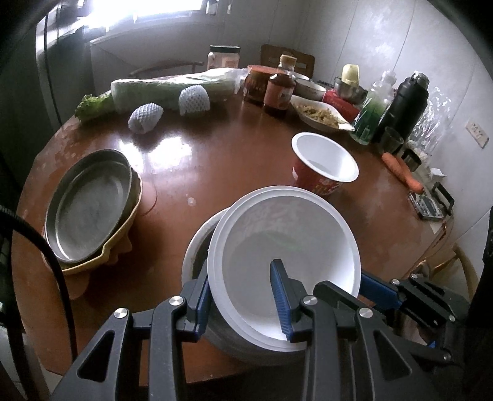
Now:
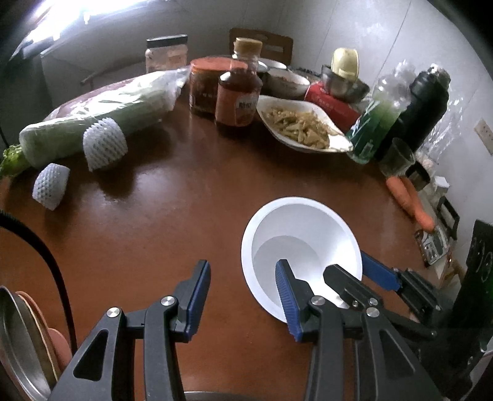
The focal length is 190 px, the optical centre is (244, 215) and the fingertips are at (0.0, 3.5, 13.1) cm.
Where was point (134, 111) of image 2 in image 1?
[214, 87]
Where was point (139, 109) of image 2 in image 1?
[218, 87]
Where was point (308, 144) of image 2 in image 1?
[324, 124]
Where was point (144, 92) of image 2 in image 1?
[221, 77]
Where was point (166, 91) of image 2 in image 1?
[235, 80]
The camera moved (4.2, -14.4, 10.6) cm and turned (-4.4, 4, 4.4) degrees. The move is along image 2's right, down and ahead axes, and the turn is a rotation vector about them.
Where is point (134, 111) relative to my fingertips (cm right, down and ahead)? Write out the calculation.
In image 1: (214, 87)
Lens distortion: too large to triangulate
Depth by eye ≈ 19.6 cm
Right of the camera ≈ -14.9 cm
Down from the camera ≈ -14.0 cm
Offset = (right, down, depth) - fingertips = (-14.9, -14.0, 19.6) - (0.0, 3.5, 13.1) = (-14.9, -17.5, 6.5) cm
Is that point where the fingertips would close? no
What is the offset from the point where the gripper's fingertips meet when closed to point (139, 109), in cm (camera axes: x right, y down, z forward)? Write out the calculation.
In image 1: (218, 87)
Lens distortion: too large to triangulate
Depth by eye ≈ 19.9 cm
Right of the camera ≈ -14.3 cm
Down from the camera ≈ -14.3 cm
Offset = (right, down, depth) - fingertips = (-14.3, -14.3, 19.9) - (0.0, 3.5, 13.1) = (-14.3, -17.8, 6.8) cm
Is that point where the fingertips would close? no
